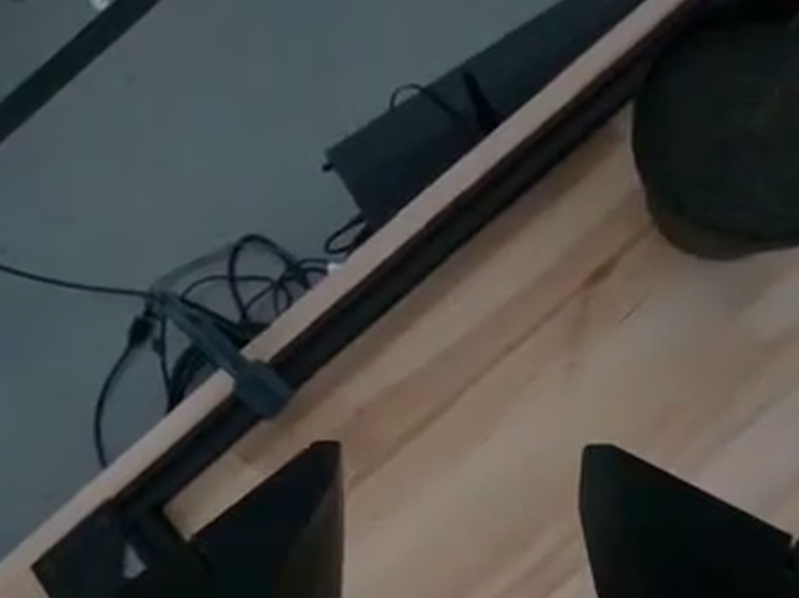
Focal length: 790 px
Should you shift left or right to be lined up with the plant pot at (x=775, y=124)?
The answer is right.

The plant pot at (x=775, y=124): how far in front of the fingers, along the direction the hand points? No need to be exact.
I'd say 284 millimetres.

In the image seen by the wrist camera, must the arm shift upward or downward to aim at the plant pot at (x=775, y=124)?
Move the hand up.

